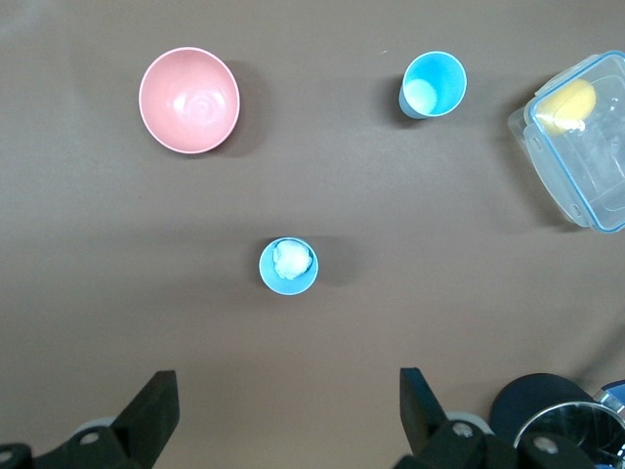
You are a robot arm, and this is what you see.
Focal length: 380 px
Query: For my depth test, please say which of the spot at pixel column 92, row 382 and the spot at pixel column 277, row 15 is the farther object.
Result: spot at pixel column 92, row 382
Query: Please verify whether the lens is less than 40 centimetres from the spot at pixel column 87, row 70. Reply YES or NO.
Result: NO
Query: Estimate the camera's range to the spot at pixel column 284, row 85. Report lengths in cm. Just the number.
Result: 53.5
